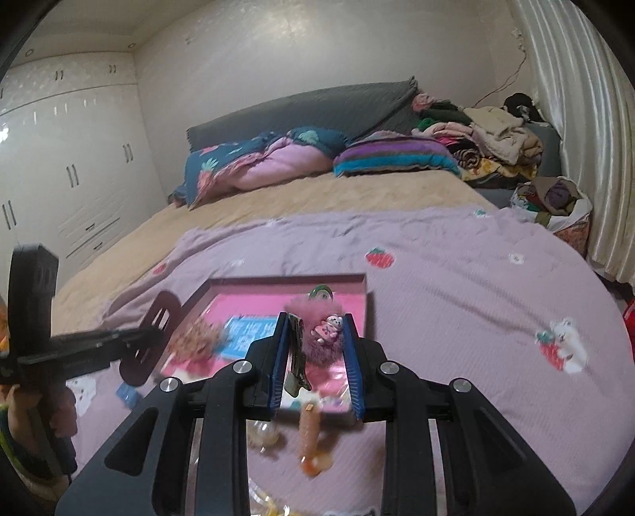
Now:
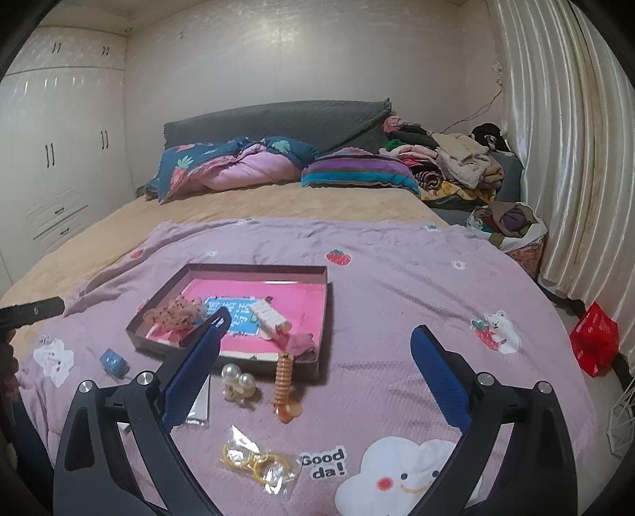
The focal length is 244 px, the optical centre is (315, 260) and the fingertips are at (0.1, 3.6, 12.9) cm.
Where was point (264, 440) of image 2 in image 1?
[285, 496]
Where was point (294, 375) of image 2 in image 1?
[323, 423]
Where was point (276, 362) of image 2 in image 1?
[300, 413]
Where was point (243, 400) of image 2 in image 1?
[264, 448]
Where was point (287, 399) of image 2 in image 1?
[315, 452]
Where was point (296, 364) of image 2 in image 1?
[325, 413]
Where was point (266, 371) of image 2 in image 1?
[291, 417]
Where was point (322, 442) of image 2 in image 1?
[352, 500]
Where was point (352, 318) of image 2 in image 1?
[398, 337]
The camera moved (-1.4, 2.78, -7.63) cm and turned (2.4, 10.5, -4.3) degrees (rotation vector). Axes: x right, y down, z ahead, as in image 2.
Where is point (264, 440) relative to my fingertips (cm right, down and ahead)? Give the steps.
Match in image 1: (285, 496)
Lens distortion: too large to triangulate
Depth by eye ≈ 20.3 cm
Right of the camera ≈ -5.5 cm
Down from the camera ≈ 19.1 cm
Offset = (right, down, depth) − fingertips = (-5.5, 19.1, 20.3) − (0.1, 3.6, 12.9) = (-5.6, 15.5, 7.4) cm
Between the fingers? no
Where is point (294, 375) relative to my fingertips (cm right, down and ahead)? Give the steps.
Match in image 1: (323, 423)
Lens distortion: too large to triangulate
Depth by eye ≈ 26.8 cm
Right of the camera ≈ -2.5 cm
Down from the camera ≈ 13.6 cm
Offset = (right, down, depth) − fingertips = (-2.5, 13.6, 26.8) − (0.1, 3.6, 12.9) = (-2.6, 10.0, 13.9) cm
Between the fingers? no
